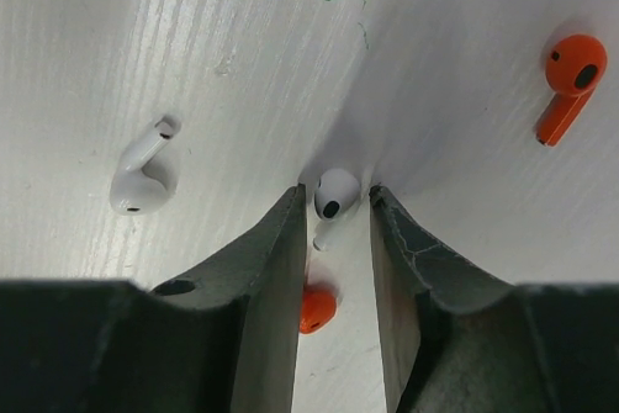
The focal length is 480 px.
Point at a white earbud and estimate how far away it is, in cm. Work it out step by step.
Position in the image: (137, 194)
Edge pixels: (138, 213), (144, 134)
Apparent size = sqrt((144 - 138)^2 + (213 - 134)^2) = 79 px
Real size ≈ 2.4 cm
Distance = focal length * real size / apparent size = 480 * 2.4 / 79 = 14.6 cm
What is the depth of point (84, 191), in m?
0.156
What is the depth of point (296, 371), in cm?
19.5
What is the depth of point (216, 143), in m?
0.145
